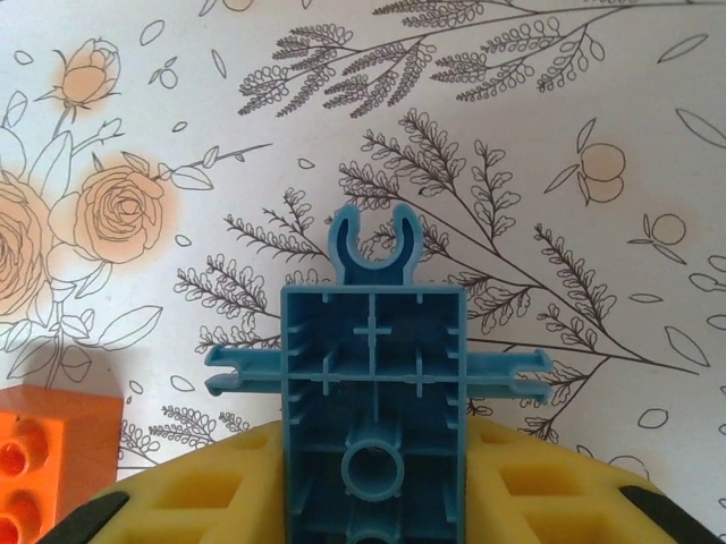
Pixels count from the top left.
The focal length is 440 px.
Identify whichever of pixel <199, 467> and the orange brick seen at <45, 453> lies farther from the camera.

orange brick seen at <45, 453>

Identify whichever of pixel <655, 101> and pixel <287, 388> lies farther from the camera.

pixel <655, 101>

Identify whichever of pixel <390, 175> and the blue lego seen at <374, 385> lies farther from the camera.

pixel <390, 175>

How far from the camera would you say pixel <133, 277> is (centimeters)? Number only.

11.6

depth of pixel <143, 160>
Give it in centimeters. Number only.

11.7

